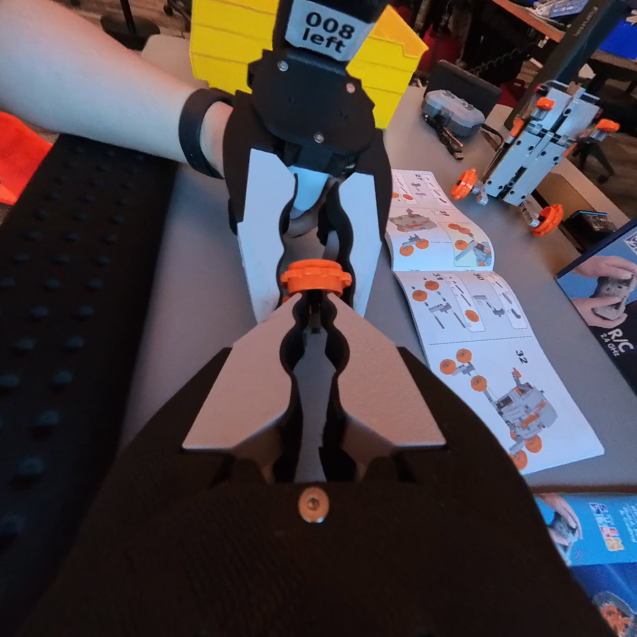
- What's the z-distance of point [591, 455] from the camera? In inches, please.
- 8.1 inches.
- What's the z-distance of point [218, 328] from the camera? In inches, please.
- 7.9 inches.
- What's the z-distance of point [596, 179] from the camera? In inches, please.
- 90.5 inches.
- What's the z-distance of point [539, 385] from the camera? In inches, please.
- 9.0 inches.
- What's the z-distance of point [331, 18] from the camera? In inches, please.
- 4.9 inches.
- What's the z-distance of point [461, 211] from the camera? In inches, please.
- 13.7 inches.
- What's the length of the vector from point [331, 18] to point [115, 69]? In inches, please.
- 7.2 inches.
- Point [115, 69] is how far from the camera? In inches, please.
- 7.9 inches.
